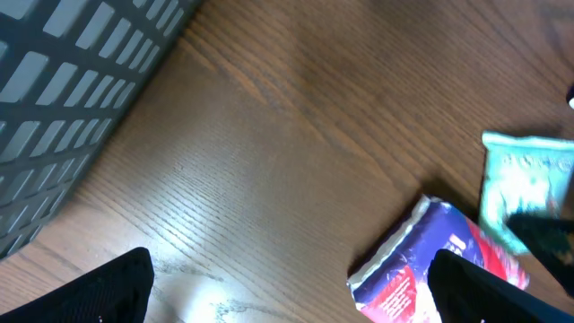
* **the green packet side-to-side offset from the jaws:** right 264 mm
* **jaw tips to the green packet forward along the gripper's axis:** 214 mm
